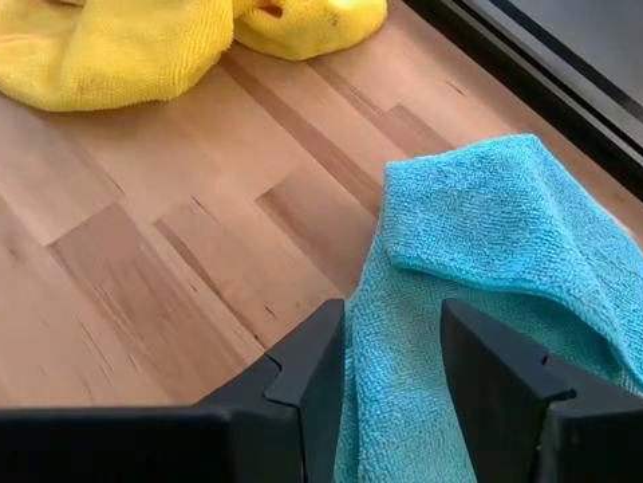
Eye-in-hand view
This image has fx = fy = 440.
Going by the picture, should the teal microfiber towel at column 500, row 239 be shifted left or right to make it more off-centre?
right
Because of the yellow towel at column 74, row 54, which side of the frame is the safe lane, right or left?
right
